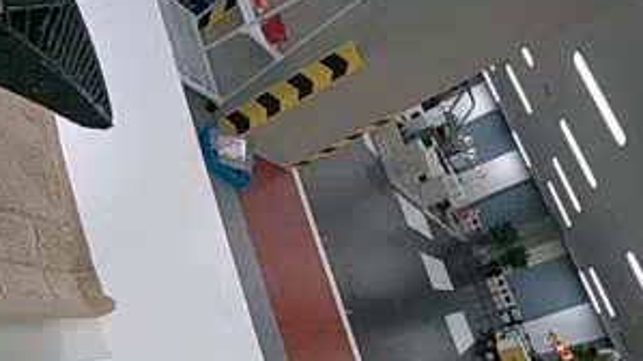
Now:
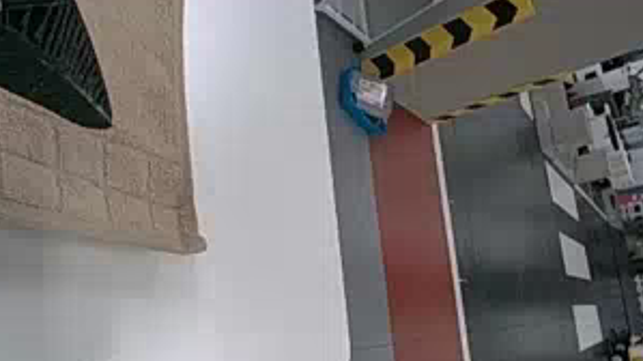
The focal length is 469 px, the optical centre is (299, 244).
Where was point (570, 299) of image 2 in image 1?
[441, 310]
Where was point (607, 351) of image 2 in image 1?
[480, 350]
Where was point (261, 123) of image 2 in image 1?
[146, 176]
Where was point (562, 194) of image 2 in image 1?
[414, 218]
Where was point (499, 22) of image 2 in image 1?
[335, 75]
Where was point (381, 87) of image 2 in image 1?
[240, 141]
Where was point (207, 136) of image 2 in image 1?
[93, 194]
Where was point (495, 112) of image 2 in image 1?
[345, 154]
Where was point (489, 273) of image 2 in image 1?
[369, 299]
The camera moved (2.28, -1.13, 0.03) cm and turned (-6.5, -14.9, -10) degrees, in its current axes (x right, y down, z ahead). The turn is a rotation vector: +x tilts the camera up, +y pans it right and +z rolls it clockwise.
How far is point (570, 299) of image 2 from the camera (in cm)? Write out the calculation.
Match in image 1: (441, 310)
Lens distortion: small
Corrected for the turn = (441, 310) rotated by (6.5, 14.9, 10) degrees = (574, 299)
Parallax in x = 574 - 570 = 4 px, too small to triangulate
Depth ~ 566.5 cm
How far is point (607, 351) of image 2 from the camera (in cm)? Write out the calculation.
Match in image 1: (480, 350)
Lens distortion: small
Corrected for the turn = (480, 350) rotated by (6.5, 14.9, 10) degrees = (612, 351)
Parallax in x = 612 - 607 = 5 px, too small to triangulate
Depth ~ 720.7 cm
